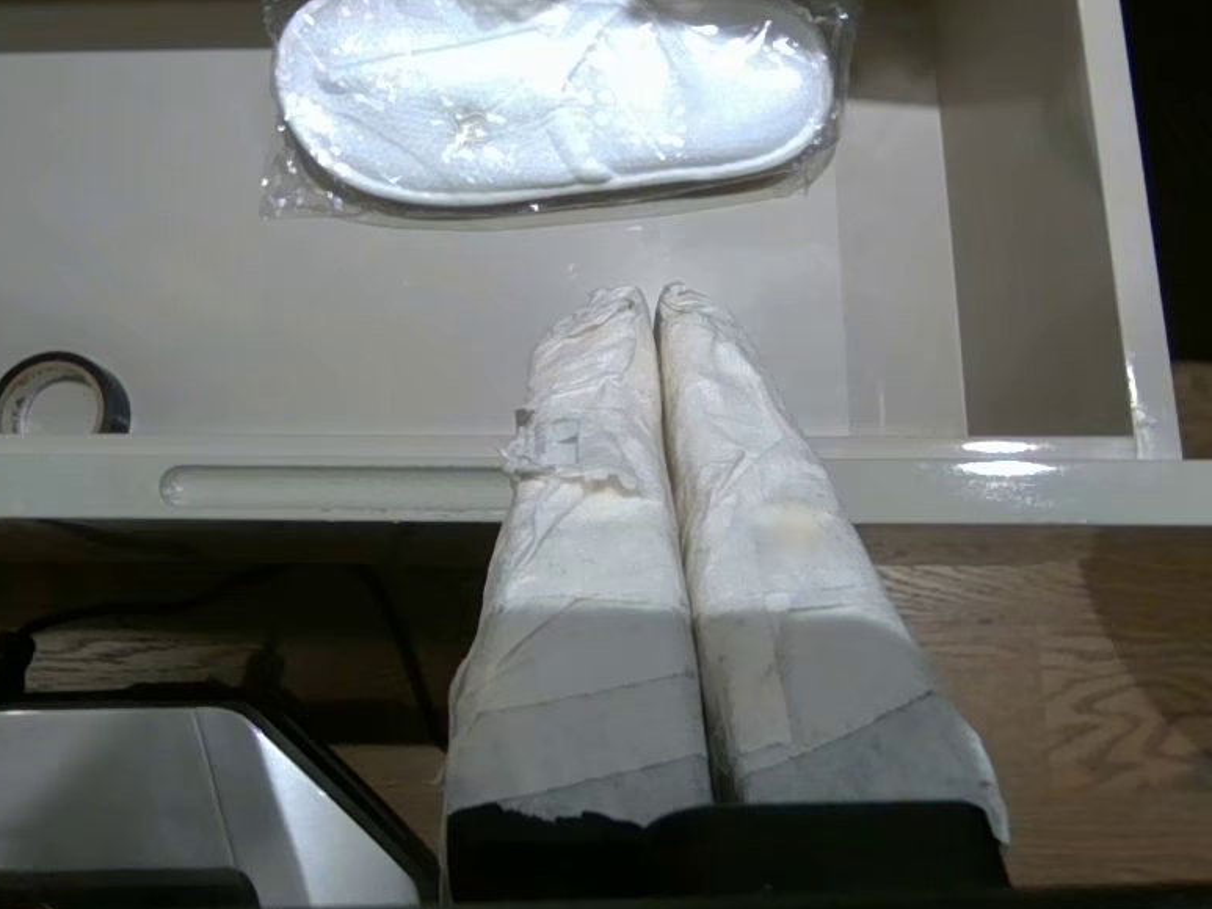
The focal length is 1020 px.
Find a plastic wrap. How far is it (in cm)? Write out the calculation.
Pixel: (521, 80)
Edges: (274, 79), (846, 67)
Size in pixels = sqrt((846 - 274)**2 + (79 - 67)**2) = 572 px
True size ~ 28.4 cm
Depth = focal length * true size / size in pixels = 1020 * 28.4 / 572 = 50.6 cm
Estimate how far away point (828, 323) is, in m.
0.506
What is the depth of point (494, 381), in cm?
49.8
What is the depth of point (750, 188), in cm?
52.1
